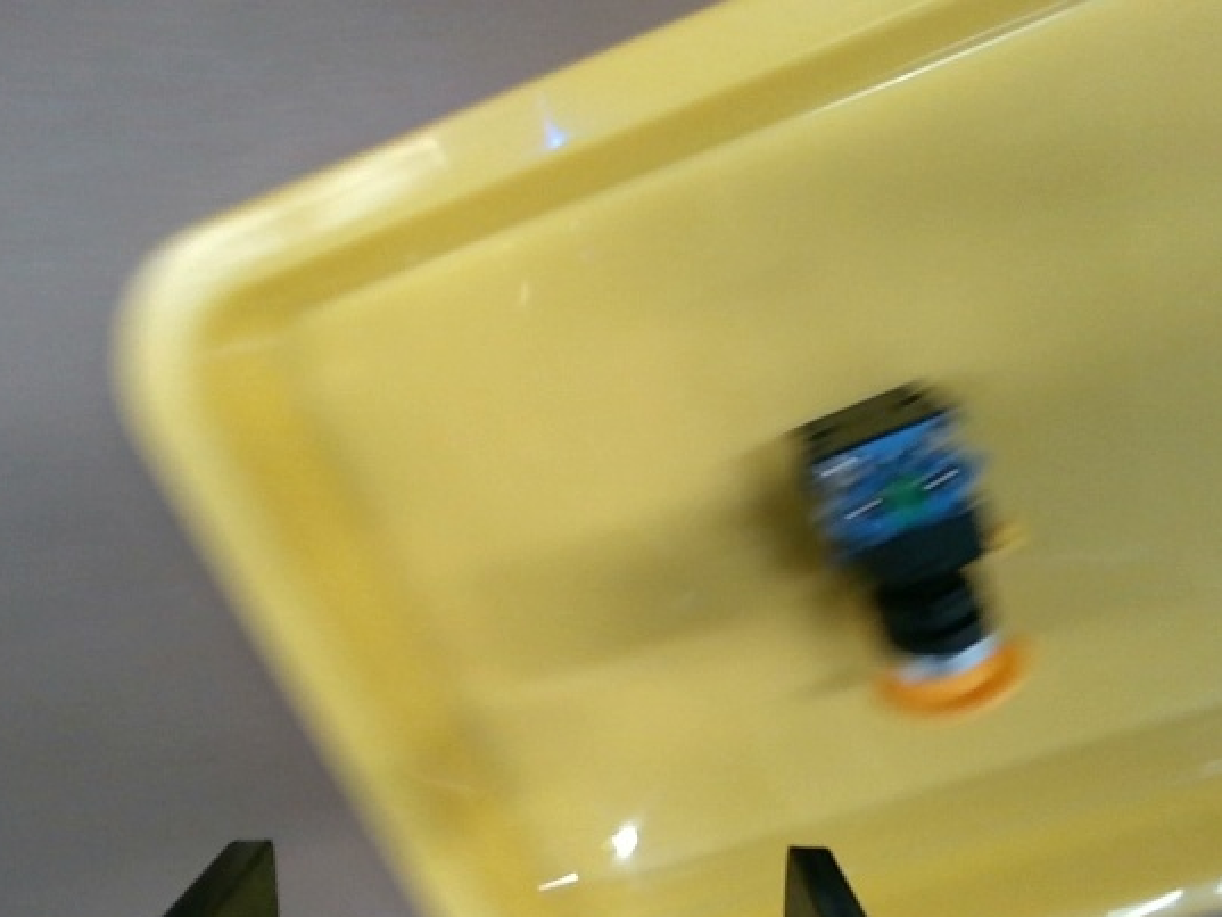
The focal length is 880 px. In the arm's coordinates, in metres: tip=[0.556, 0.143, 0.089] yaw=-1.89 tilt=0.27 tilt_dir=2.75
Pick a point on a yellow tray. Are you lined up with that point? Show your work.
Yellow tray: pixel (465, 392)
Where the gripper would land: (563, 643)
Offset right in the picture ≈ -0.023 m
Offset up in the picture ≈ 0.072 m
Picture right, in the arm's axes = (cos(yaw), sin(yaw)) = (cos(-1.89), sin(-1.89)) = (-0.314, -0.949)
Picture up, in the arm's axes = (-sin(yaw), cos(yaw)) = (0.949, -0.314)
Move = offset right × picture right + offset up × picture up = -0.023 × (-0.314, -0.949) + 0.072 × (0.949, -0.314) = (0.076, -0.001) m
Target = tip + move = (0.556, 0.143) + (0.076, -0.001) = (0.632, 0.142) m
Distance to move = √(0.076² + (-0.001)²) = 0.076 m
Lined up (within 0.02 m)? 0.076 ≥ 0.02, so no
